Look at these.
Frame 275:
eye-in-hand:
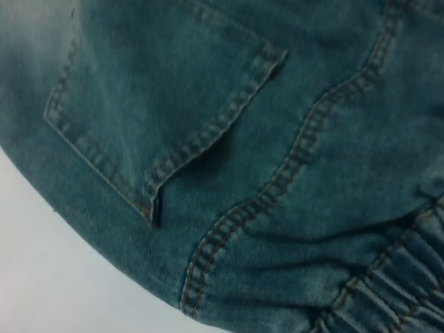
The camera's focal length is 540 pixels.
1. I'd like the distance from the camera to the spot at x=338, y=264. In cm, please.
23.5cm
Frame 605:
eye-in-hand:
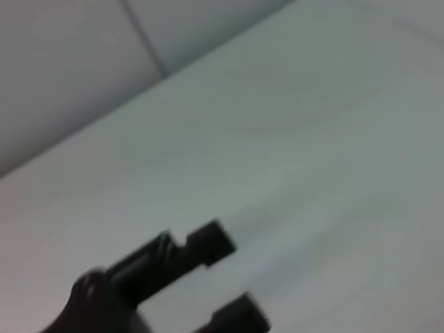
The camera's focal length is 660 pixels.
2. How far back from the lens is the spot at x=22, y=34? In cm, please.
62.7cm
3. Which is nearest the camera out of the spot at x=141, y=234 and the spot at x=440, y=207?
The spot at x=440, y=207
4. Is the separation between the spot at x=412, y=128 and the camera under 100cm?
Yes
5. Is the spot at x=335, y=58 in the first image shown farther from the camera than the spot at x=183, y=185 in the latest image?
No
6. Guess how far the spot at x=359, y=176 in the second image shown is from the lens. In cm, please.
47.9cm
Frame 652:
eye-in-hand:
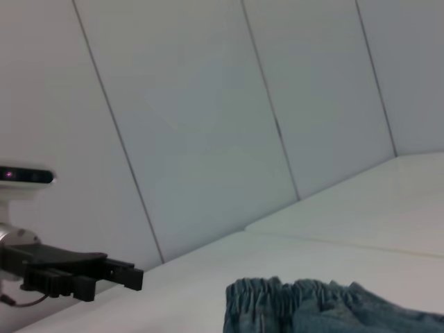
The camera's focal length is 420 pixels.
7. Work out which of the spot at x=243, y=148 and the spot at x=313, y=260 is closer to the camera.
The spot at x=313, y=260
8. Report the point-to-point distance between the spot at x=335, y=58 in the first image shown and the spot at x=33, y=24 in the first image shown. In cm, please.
19.9cm
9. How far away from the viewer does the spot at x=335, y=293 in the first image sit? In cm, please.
23.4cm
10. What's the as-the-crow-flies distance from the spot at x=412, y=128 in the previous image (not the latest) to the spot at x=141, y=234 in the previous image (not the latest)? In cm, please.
22.2cm
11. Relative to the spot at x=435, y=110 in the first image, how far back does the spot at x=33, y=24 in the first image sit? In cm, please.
12.3cm
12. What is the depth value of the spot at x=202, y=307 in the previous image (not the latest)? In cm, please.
45.0cm
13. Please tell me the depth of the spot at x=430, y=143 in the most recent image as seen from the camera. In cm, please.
108.9cm
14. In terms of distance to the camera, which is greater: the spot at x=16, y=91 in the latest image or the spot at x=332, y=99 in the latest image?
The spot at x=332, y=99 in the latest image
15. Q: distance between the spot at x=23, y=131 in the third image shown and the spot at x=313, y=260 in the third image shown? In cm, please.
56.9cm
